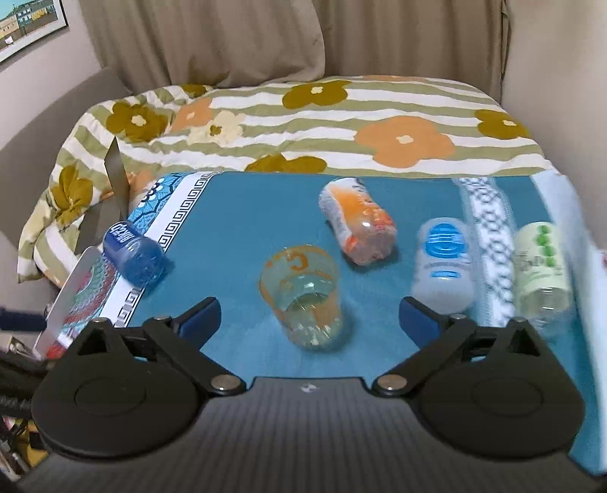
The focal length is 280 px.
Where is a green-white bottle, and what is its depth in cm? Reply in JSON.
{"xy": [541, 261], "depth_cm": 19.7}
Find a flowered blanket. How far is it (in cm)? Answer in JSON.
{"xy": [303, 118], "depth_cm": 92.4}
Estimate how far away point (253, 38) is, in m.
1.13
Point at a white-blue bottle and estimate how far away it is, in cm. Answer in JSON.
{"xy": [442, 261], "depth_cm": 22.0}
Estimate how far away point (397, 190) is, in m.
0.37
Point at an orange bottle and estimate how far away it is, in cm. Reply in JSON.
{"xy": [357, 224], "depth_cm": 26.7}
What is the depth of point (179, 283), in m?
0.32
